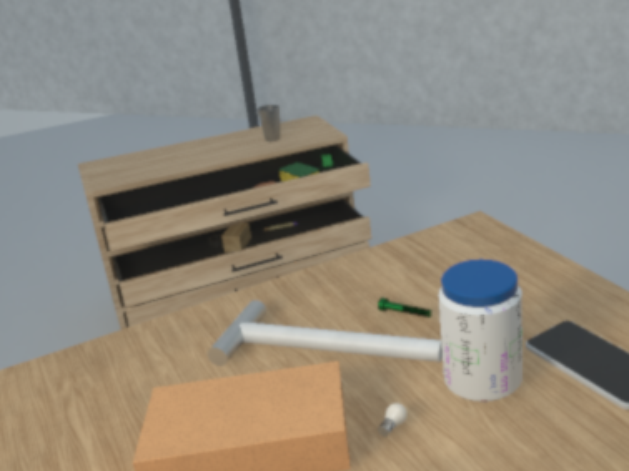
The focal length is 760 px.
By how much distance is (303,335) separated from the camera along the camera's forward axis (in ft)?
3.12

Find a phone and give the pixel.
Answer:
[599,365]

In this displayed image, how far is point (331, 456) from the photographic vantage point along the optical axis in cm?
75.6

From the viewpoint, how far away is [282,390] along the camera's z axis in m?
0.81

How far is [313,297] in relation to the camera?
3.534ft

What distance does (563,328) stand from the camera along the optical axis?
90.9 centimetres

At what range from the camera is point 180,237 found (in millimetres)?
2423

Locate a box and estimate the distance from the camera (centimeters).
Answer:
[242, 431], 76.3 centimeters

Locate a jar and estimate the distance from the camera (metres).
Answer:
(481,330), 0.777 metres

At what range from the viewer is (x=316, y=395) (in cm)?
79.7

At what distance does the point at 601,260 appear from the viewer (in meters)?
2.53
